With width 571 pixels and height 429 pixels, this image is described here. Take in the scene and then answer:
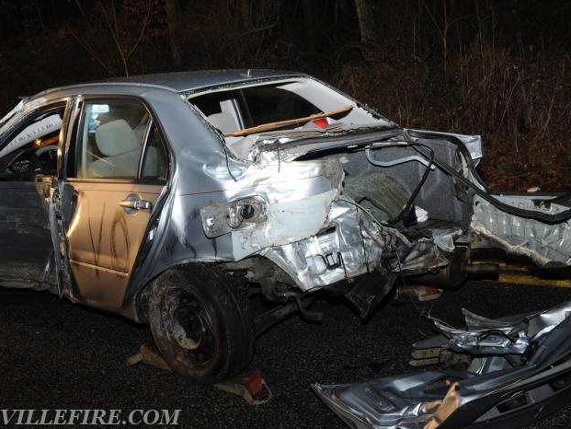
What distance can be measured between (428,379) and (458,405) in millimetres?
579

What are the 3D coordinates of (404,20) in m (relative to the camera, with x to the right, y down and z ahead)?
(2.01, -3.28, 13.15)

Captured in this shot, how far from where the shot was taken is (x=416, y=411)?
3368 millimetres

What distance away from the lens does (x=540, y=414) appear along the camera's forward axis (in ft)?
11.4

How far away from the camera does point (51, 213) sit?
4929 millimetres

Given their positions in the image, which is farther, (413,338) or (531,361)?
(413,338)

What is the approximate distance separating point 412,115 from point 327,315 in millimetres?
6413

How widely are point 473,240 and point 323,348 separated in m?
1.14

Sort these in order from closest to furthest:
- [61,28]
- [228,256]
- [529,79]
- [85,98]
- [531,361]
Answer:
[531,361], [228,256], [85,98], [529,79], [61,28]

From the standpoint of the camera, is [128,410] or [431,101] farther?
[431,101]

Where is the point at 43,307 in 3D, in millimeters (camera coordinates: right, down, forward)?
(-1869, 722, 6003)

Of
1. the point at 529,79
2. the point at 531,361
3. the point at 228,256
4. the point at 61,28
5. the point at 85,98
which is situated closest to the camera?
the point at 531,361

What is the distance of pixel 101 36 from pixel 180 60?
2.01m

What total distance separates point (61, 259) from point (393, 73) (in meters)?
7.92

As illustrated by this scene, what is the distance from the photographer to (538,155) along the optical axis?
30.9 ft

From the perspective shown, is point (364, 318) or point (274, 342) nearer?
point (364, 318)

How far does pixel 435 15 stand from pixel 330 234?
1089cm

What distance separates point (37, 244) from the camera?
5.13 m

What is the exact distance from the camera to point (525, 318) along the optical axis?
3.62 meters

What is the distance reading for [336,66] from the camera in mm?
14743

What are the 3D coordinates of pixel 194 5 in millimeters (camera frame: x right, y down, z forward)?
(-1773, -4074, 15124)

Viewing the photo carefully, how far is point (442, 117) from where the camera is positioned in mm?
10720

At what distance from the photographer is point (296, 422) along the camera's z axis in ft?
12.7
